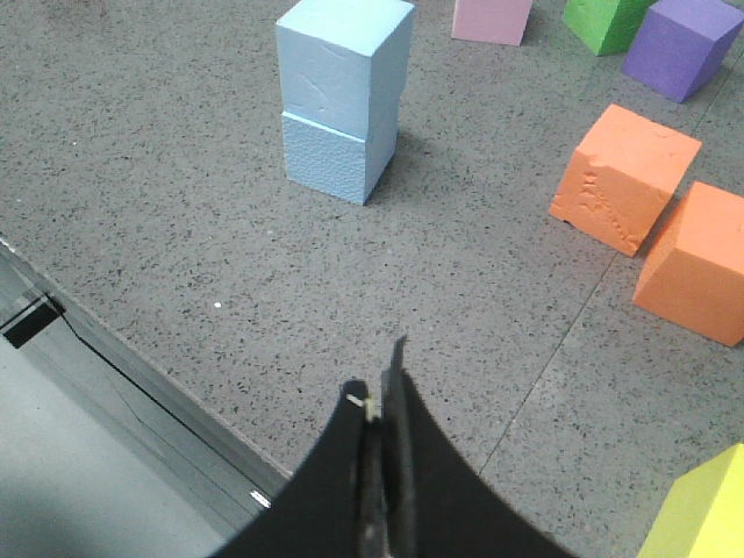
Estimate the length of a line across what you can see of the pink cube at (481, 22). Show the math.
Real size ≈ 6.3 cm
Endpoints: (453, 22), (526, 22)
Size in pixels = 526 − 453 = 73 px
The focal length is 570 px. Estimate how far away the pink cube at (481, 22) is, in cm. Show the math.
Distance from the camera = focal length × real size / size in pixels = 570 × 6.3 / 73 = 49.2 cm
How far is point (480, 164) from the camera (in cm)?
43.1
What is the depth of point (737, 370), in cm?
33.8
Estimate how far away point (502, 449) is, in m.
0.303
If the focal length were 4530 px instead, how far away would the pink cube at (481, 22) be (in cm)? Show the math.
Distance from the camera = focal length × real size / size in pixels = 4530 × 6.3 / 73 = 390.9 cm
